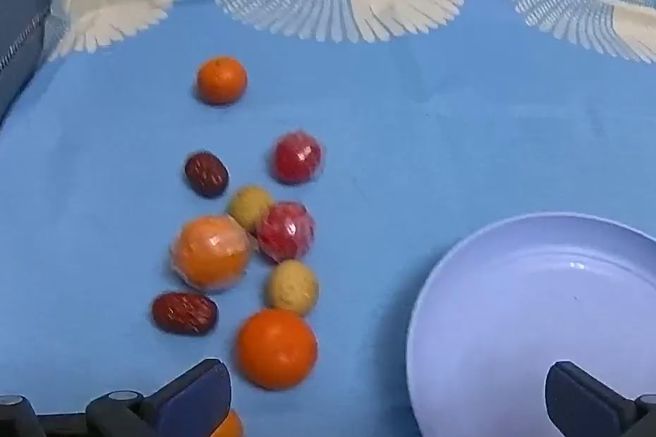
Operator: Distance of the wrinkled dark red date @ 177,311 from the lens? Report lengths in cm. Number only.
Robot: 23.9
Operator: To grasp the large orange @ 274,346, what opening width is needed? Report lengths in cm. Number only.
Robot: 3.7
Operator: Which is nearer to us in this shot, the plate or the large orange @ 274,346?
Robot: large orange
Operator: For this image, determine the depth of the red fruit @ 286,231. Report lengths in cm. Number only.
Robot: 27.2
